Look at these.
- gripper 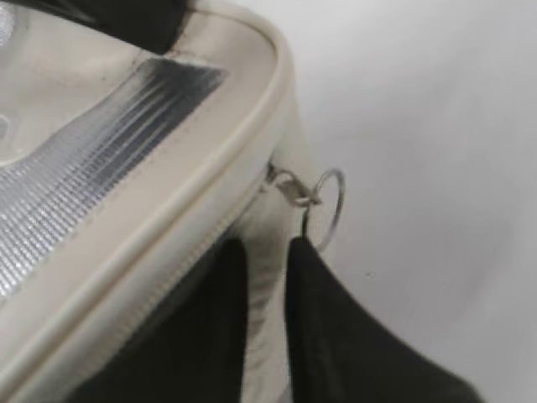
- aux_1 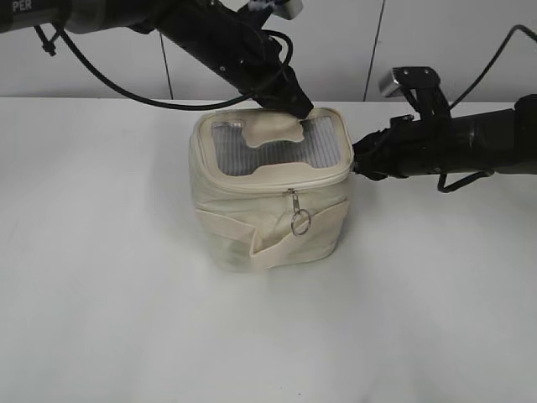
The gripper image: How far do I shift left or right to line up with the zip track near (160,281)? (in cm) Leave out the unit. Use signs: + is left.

2.3

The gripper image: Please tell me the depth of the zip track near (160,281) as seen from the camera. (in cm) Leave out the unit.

8.7

